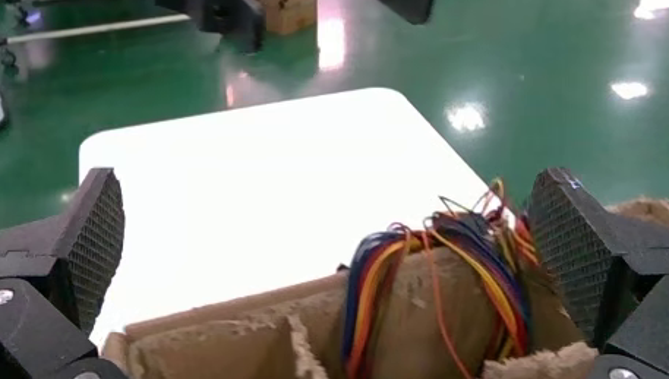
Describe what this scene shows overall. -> Two black gripper fingers with textured pads reach in from the left and right edges of the view. Between them, bundles of colourful wires hang over the dividers of an open cardboard box. Behind the box are a bright white surface and a shiny green floor.
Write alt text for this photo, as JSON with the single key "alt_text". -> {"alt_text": "A gripper's view of colourful wires draped over a cardboard box beside a white surface, with a green floor behind."}
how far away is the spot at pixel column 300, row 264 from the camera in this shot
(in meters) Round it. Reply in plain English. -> It's roughly 0.8 m from the lens.
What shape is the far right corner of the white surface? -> It is rounded.
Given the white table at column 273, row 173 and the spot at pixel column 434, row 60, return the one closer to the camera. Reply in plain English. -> The white table at column 273, row 173 is nearer the lens.
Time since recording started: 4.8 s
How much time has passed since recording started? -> 4.8 s have passed since recording started.
